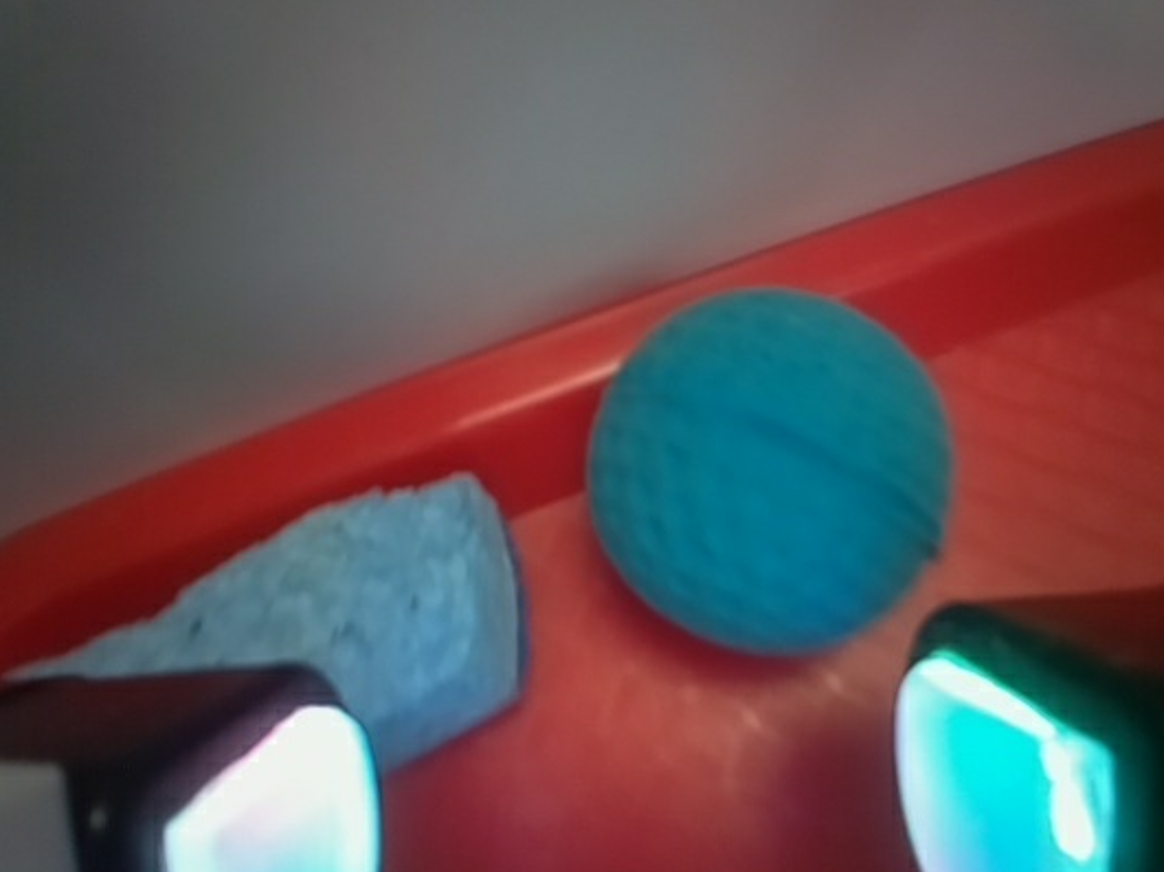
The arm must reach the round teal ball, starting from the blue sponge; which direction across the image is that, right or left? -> right
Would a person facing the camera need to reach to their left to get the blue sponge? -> no
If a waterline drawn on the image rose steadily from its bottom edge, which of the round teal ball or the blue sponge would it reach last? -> the round teal ball
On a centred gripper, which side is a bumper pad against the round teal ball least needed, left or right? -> left
